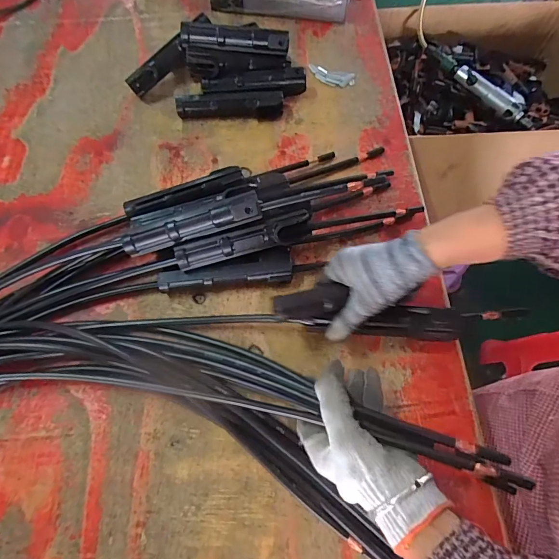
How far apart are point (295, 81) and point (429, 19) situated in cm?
47.9

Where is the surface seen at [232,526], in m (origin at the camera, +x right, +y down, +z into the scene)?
(-0.045, 0.237, 0.348)

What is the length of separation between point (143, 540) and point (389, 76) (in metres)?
0.686

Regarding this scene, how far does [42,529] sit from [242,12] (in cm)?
78.9

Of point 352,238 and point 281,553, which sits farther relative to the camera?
point 352,238

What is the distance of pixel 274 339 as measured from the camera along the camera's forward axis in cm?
42.0

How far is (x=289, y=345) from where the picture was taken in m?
0.417

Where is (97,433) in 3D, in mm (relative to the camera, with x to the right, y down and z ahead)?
(-191, 162, 380)

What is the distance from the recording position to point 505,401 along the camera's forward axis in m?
0.521

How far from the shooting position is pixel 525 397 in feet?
1.616

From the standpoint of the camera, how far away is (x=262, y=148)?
53.3 centimetres

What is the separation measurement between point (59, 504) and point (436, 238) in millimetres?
435

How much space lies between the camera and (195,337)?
1.353ft

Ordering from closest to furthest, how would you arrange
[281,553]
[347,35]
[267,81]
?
[281,553], [267,81], [347,35]

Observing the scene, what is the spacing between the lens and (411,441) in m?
0.315

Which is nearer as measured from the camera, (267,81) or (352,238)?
(352,238)

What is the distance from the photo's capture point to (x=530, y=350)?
972mm

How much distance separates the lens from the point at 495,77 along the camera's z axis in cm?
80.8

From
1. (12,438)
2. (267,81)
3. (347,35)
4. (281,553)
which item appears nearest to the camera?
(281,553)

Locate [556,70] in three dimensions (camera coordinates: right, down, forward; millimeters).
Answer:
(634, -478, 829)

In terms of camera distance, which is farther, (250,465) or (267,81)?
(267,81)

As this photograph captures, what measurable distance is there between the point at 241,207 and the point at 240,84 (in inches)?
10.59

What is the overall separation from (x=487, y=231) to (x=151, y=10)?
70.4cm
